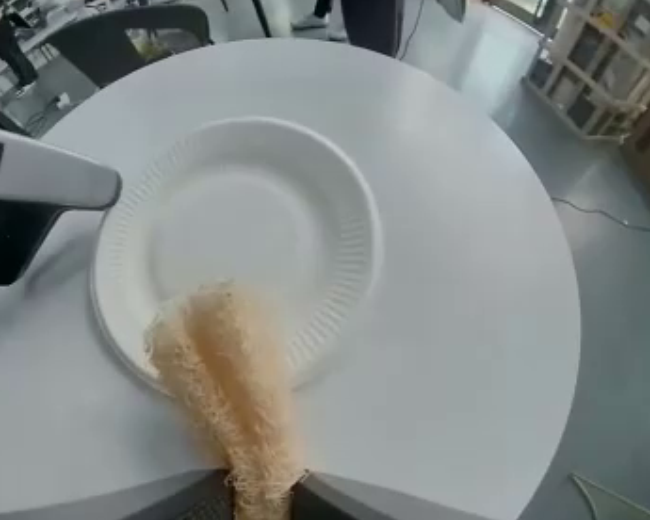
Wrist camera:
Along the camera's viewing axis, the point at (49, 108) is 61 inches out.
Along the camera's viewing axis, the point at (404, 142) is 8 inches out.
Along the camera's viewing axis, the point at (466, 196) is 8 inches out.
